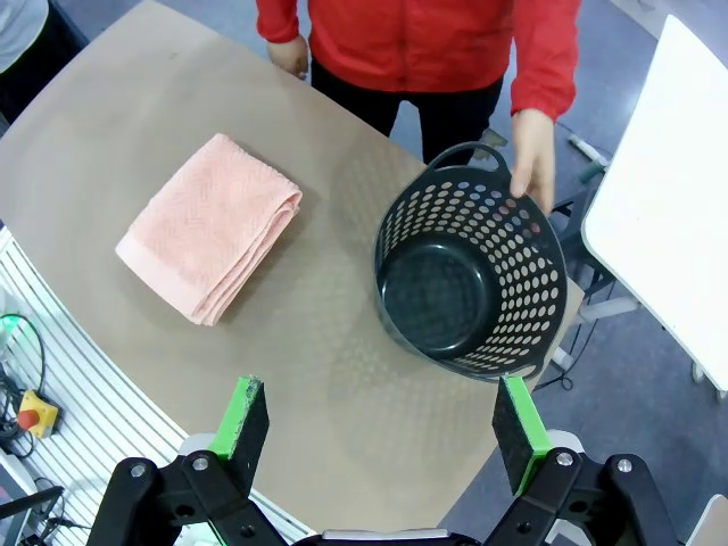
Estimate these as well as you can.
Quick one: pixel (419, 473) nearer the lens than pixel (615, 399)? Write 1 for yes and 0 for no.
1
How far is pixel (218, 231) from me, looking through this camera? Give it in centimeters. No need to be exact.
58 centimetres.
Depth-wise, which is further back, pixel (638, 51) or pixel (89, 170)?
Pixel (638, 51).
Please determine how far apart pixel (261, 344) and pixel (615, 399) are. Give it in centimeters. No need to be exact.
167 centimetres.
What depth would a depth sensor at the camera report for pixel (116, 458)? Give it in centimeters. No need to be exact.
67 centimetres.
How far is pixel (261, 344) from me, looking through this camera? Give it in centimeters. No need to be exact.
61 centimetres.
